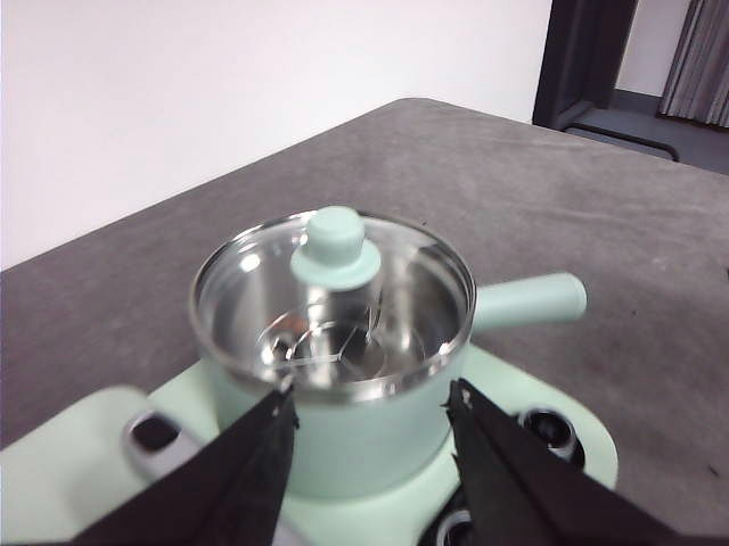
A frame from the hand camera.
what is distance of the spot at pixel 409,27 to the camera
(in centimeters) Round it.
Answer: 91 centimeters.
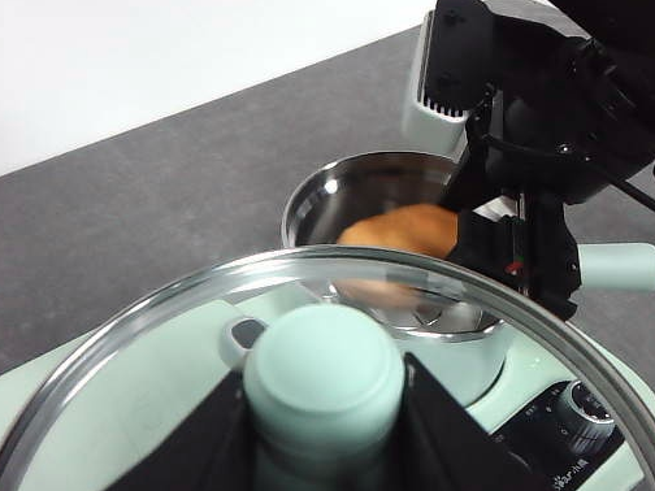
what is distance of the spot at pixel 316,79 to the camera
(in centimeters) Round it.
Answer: 75 centimeters.
